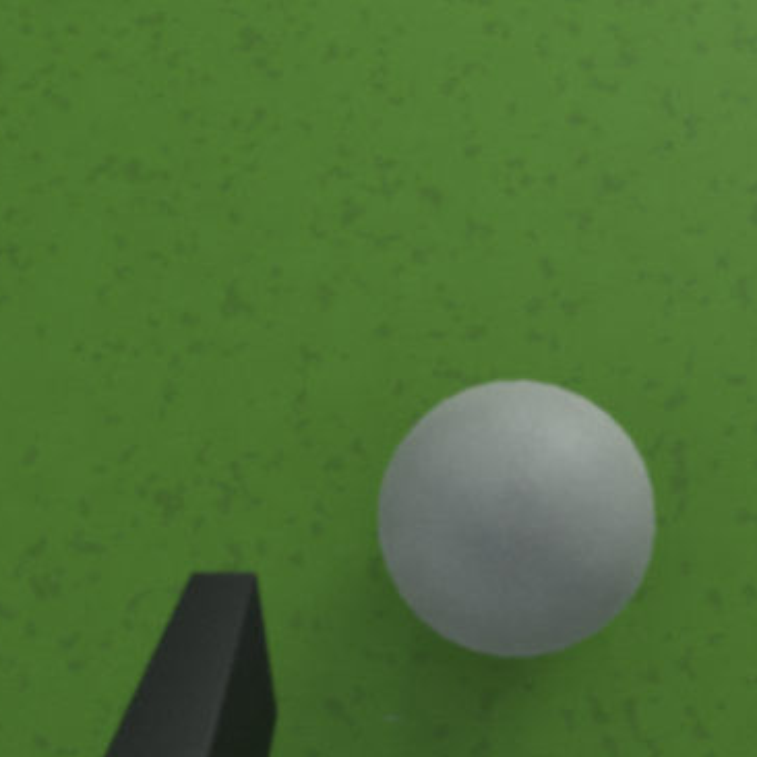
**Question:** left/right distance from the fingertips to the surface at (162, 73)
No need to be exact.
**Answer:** My estimate is 67 millimeters left.

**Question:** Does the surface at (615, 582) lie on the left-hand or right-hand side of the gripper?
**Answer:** I'm going with right.

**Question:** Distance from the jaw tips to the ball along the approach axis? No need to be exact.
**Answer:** The ball is 24 millimeters ahead.

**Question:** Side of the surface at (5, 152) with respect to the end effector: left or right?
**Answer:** Left.

